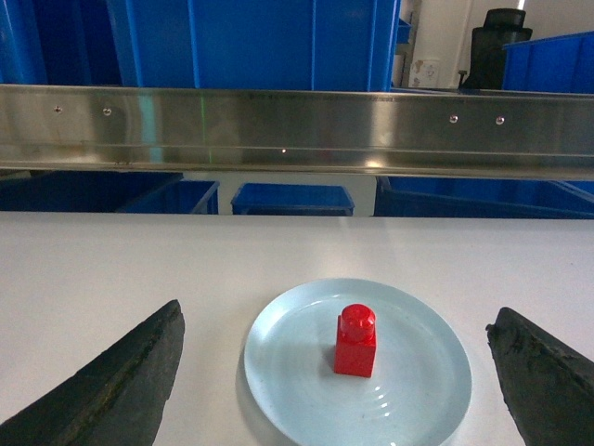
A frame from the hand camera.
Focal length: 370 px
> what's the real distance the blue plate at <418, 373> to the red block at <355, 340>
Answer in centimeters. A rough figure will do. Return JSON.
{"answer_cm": 7}
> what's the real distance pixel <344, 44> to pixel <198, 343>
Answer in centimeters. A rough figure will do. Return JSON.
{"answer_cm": 35}
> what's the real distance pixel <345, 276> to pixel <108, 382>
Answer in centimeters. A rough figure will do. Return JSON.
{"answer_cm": 37}
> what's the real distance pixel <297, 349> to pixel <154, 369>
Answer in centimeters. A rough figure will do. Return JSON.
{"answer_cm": 26}
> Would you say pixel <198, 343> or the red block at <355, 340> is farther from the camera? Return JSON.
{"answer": "pixel <198, 343>"}
